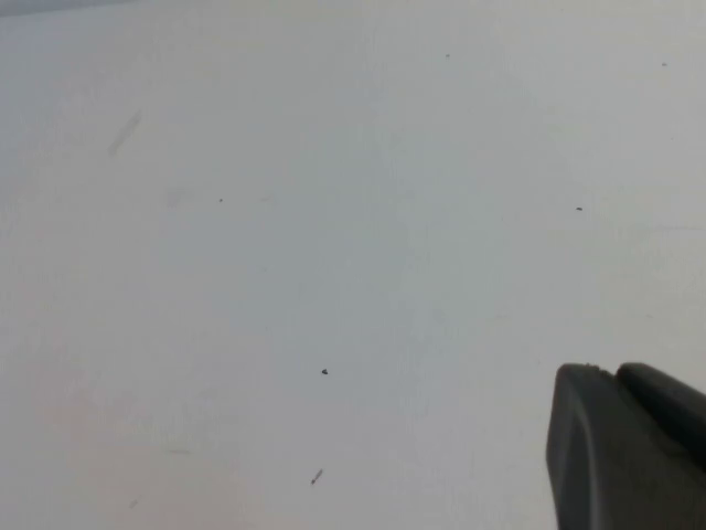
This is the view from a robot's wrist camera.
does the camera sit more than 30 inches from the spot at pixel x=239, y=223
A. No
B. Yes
A.

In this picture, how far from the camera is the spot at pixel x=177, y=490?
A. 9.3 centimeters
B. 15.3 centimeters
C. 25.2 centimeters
C.

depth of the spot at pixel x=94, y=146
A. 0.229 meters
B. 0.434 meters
B.

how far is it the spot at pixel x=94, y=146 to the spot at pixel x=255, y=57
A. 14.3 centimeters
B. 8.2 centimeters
A.

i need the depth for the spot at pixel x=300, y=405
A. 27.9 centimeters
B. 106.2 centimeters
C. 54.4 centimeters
A.

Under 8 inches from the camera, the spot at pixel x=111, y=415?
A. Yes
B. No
B.

